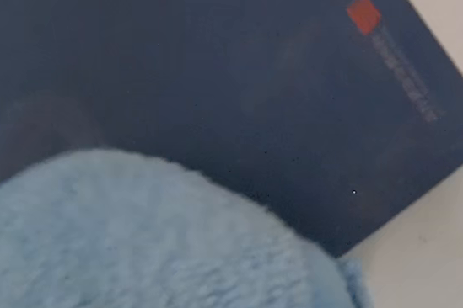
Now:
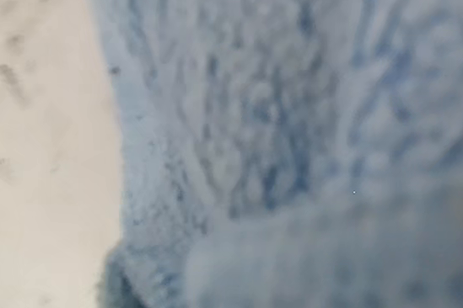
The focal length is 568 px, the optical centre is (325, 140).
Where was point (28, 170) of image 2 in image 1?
out of view
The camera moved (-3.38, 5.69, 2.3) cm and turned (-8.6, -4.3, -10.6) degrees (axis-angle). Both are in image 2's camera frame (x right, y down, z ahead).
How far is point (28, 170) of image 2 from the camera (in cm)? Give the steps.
Same point in image 1: out of view, so can't triangulate
Depth ~ 15.5 cm
